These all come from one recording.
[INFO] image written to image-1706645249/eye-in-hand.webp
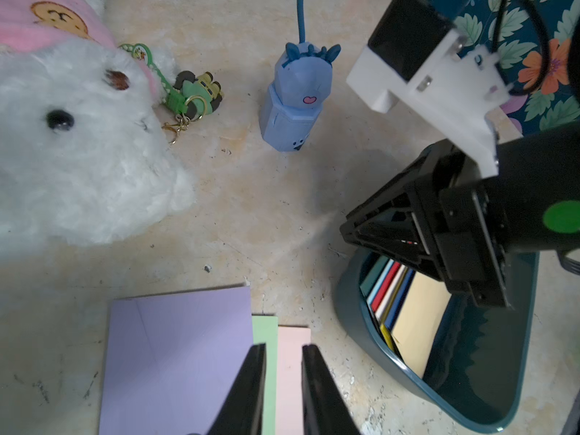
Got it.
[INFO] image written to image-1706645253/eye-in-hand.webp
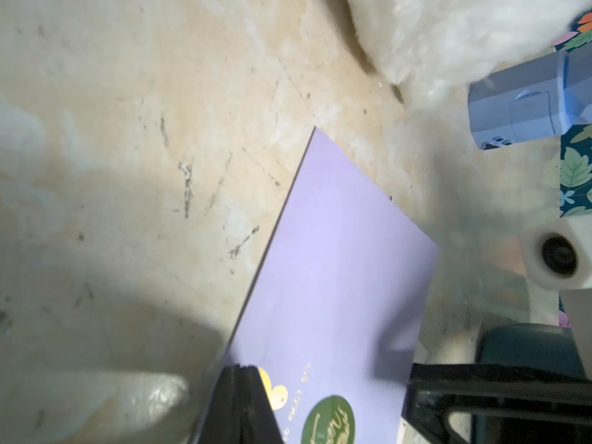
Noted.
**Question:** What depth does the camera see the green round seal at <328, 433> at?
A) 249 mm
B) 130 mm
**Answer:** B

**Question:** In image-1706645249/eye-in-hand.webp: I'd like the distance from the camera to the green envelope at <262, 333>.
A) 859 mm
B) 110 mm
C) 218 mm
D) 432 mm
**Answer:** C

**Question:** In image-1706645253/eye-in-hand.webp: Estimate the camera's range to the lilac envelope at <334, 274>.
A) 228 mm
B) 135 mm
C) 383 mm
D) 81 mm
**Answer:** B

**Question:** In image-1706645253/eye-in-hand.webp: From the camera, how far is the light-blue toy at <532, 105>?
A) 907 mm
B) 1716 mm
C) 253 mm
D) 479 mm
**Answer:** C

